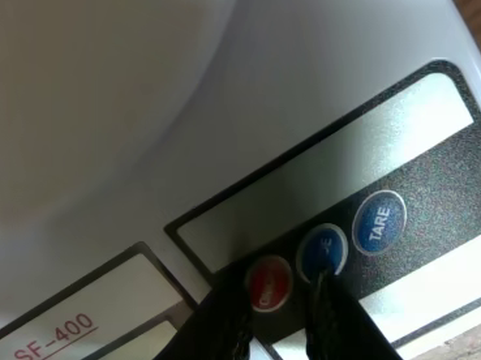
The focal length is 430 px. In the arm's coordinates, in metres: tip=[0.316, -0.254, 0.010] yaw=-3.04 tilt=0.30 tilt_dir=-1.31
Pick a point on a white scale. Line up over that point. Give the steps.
White scale: pixel (422, 151)
Spot straight below the gripper: (277, 300)
Gap right in the picture ≈ 0.030 m
Gap up in the picture ≈ 0.035 m
Picture right, in the arm's axes = (cos(yaw), sin(yaw)) = (cos(-3.04), sin(-3.04)) = (-0.995, -0.101)
Picture up, in the arm's axes = (-sin(yaw), cos(yaw)) = (0.101, -0.995)
Move = gap right × picture right + gap up × picture up = 0.030 × (-0.995, -0.101) + 0.035 × (0.101, -0.995) = (-0.026, -0.038) m
Target = tip + move = (0.316, -0.254) + (-0.026, -0.038) = (0.290, -0.292) m
Length of the move = √((-0.026)² + (-0.038)²) = 0.046 m
Lined up before moving (within 0.02 m)? 0.046 ≥ 0.02, so no
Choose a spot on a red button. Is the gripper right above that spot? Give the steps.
Red button: pixel (269, 286)
Spot straight below the gripper: (277, 300)
Gap right in the picture ≈ -0.002 m
Gap up in the picture ≈ 0.003 m
Picture right, in the arm's axes = (cos(yaw), sin(yaw)) = (cos(-3.04), sin(-3.04)) = (-0.995, -0.101)
Picture up, in the arm's axes = (-sin(yaw), cos(yaw)) = (0.101, -0.995)
Move = gap right × picture right + gap up × picture up = -0.002 × (-0.995, -0.101) + 0.003 × (0.101, -0.995) = (0.002, -0.003) m
Target = tip + move = (0.316, -0.254) + (0.002, -0.003) = (0.318, -0.257) m
Length of the move = √(0.002² + (-0.003)²) = 0.004 m
Lined up (within 0.02 m)? 0.004 < 0.02, so yes
